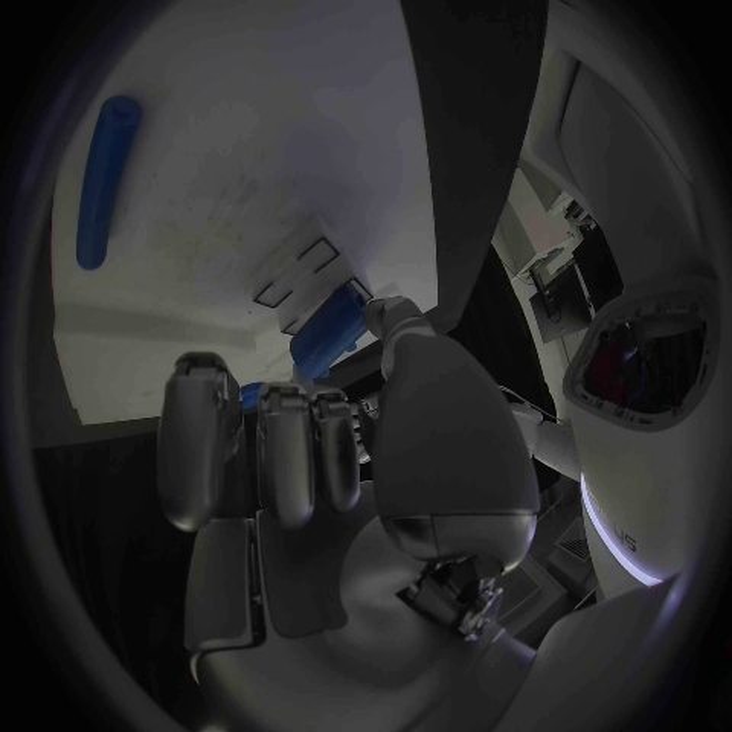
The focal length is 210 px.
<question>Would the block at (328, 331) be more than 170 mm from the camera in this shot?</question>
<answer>No.</answer>
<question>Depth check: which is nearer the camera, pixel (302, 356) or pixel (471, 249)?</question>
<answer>Pixel (302, 356).</answer>
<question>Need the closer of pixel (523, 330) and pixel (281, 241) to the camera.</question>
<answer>Pixel (281, 241).</answer>
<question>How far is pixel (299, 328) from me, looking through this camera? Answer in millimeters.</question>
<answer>Around 156 mm.</answer>
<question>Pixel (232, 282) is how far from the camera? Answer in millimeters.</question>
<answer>Around 108 mm.</answer>
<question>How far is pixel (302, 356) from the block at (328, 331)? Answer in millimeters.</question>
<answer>Around 25 mm.</answer>
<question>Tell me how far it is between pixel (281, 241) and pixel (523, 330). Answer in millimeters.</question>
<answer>Around 1492 mm.</answer>
